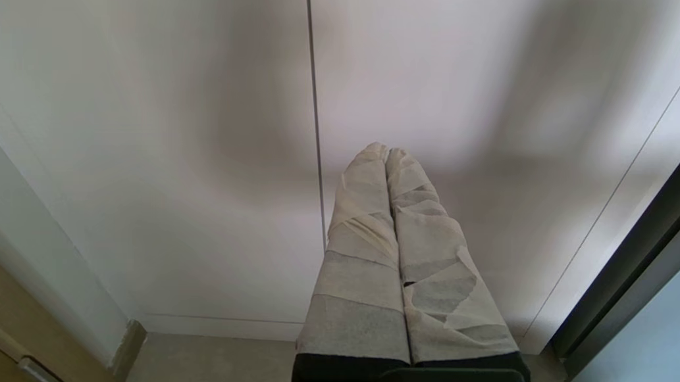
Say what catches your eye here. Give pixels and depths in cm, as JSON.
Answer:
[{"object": "white cabinet doors", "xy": [189, 108], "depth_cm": 56.6}]

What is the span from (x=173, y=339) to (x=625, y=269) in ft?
3.104

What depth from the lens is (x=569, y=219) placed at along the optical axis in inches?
26.79

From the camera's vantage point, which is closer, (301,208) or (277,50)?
(277,50)

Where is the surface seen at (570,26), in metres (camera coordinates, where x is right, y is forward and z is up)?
(0.256, 0.465, 0.183)

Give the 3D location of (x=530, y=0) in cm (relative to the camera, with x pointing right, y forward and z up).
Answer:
(20.4, 44.9, 20.4)

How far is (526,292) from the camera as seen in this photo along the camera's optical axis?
83.3 centimetres

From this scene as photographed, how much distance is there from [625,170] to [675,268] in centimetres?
19.5

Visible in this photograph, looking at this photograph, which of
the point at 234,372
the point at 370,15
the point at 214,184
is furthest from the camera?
the point at 234,372

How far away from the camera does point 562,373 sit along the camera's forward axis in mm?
967

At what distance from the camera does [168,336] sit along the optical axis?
99.5cm

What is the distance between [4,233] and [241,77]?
0.430 metres

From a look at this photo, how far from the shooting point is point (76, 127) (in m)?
0.595

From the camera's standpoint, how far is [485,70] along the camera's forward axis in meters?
0.507

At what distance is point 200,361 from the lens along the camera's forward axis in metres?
0.952

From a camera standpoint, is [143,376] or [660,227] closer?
[660,227]

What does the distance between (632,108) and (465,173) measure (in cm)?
22.5

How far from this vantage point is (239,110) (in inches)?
22.24
